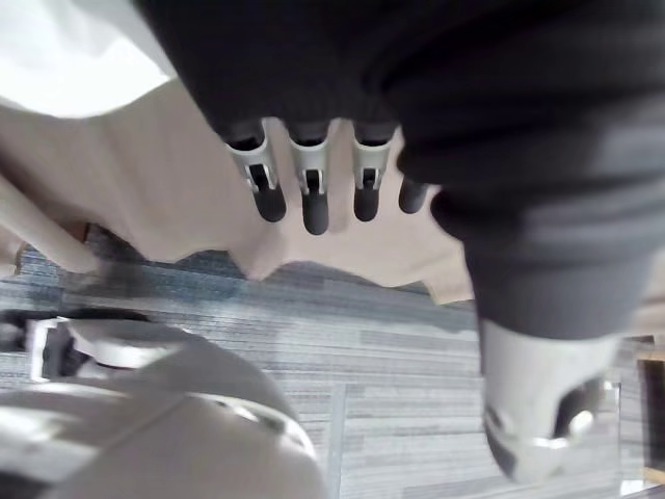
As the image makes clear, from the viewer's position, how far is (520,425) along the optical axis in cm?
7.6

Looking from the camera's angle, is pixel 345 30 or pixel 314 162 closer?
pixel 345 30

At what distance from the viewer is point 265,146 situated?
117mm

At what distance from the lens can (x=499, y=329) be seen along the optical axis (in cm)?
6.9

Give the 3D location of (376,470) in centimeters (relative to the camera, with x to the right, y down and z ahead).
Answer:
(7.6, 45.4, 68.1)

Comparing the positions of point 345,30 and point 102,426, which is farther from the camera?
point 102,426

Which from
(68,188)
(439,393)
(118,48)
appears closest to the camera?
(118,48)

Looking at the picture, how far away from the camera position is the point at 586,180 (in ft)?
0.156

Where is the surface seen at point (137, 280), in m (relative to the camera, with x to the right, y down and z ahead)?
(-0.333, 0.035, 0.518)

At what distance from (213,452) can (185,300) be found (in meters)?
0.416

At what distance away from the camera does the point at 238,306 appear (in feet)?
1.925

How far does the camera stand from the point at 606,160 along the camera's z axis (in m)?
0.046

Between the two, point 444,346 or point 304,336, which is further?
point 444,346

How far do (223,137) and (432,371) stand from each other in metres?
0.789

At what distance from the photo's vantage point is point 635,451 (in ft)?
3.284

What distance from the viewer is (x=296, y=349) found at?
2.062 ft

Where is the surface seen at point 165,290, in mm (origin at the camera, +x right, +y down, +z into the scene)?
(-297, 54, 536)

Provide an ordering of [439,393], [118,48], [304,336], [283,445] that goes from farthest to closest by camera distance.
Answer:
[439,393] > [304,336] > [283,445] > [118,48]

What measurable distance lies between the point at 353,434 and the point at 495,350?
2.258 ft

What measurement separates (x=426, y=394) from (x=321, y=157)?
2.490 ft

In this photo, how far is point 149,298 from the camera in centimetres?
52.3

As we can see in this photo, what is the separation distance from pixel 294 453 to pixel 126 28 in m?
0.182

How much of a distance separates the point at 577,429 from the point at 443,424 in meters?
0.818
